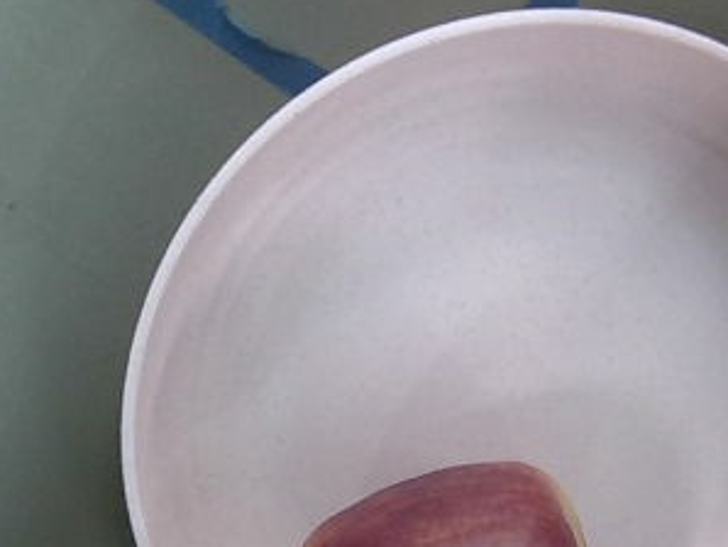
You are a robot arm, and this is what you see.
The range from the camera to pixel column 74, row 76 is 22.6 cm.
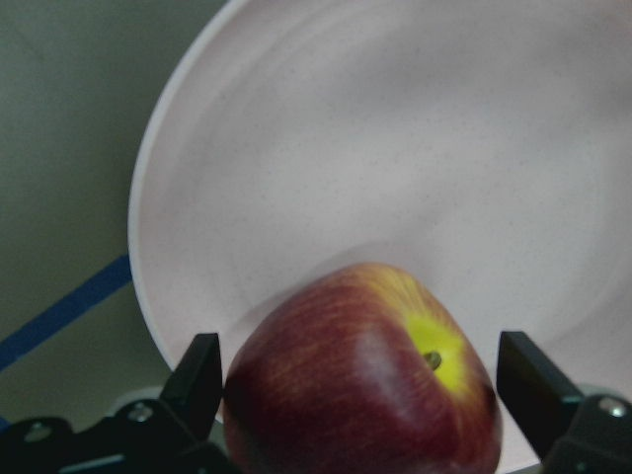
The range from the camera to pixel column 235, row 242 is 15.8 cm.
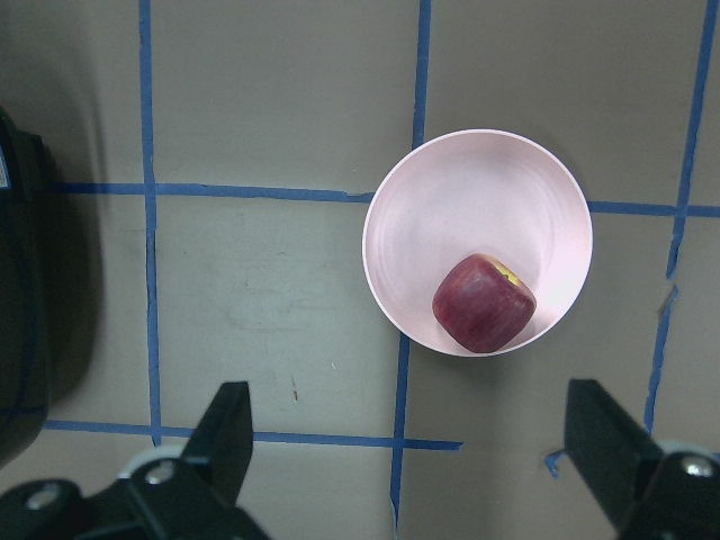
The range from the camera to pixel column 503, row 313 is 40.3 cm.
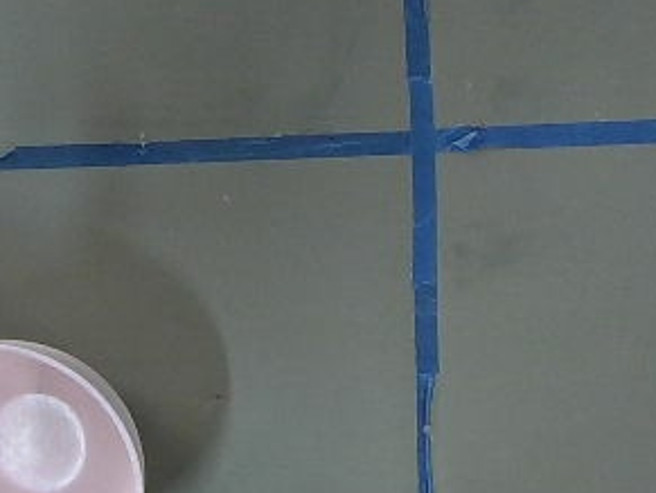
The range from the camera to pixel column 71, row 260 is 45.2 cm.
